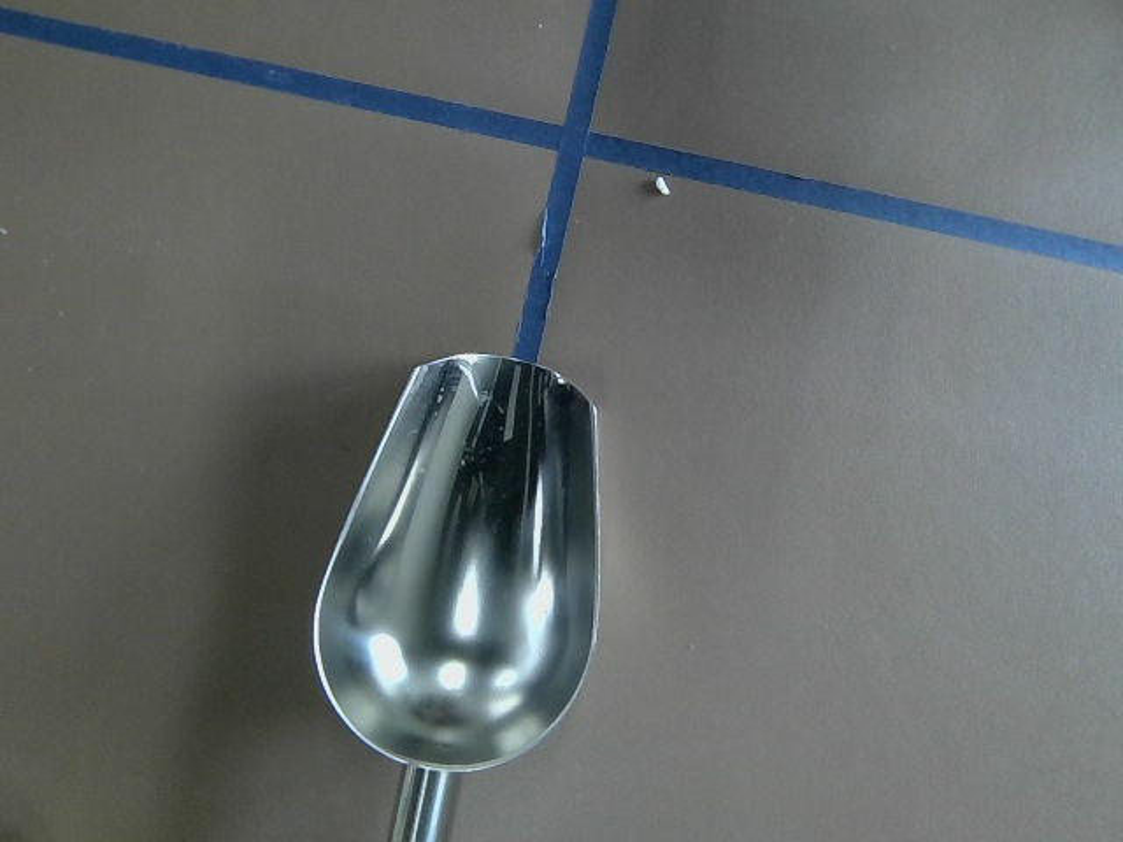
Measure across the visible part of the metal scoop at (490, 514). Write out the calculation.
Physical size ≈ 15.8 cm
Opposite edges: (401, 784), (540, 367)
Size in the image = √((540 - 401)² + (784 - 367)²) = 440 px
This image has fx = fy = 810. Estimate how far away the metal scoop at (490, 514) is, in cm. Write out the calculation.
Distance = focal length · physical size / size in the image = 810 · 15.8 / 440 = 29.1 cm
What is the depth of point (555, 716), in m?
0.28
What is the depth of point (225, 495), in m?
0.33
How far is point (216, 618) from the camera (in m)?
0.33
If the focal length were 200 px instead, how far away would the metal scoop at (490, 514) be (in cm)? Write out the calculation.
Distance = focal length · physical size / size in the image = 200 · 15.8 / 440 = 7.2 cm
